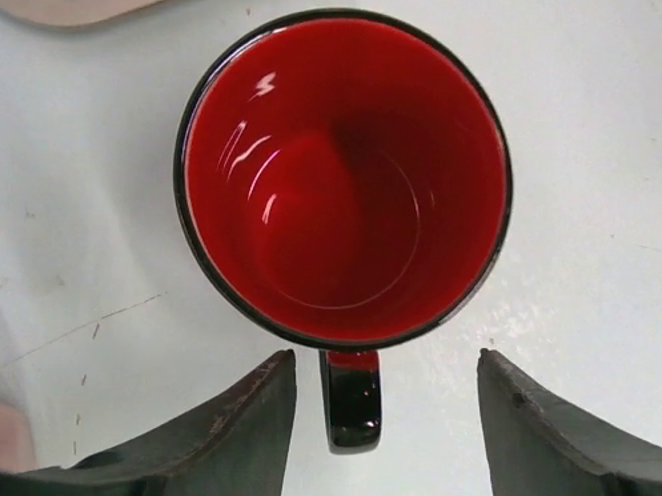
The true width of the mug near (349, 180) is 8.8cm.
The mug near (349, 180) sits 19.9cm from the camera.
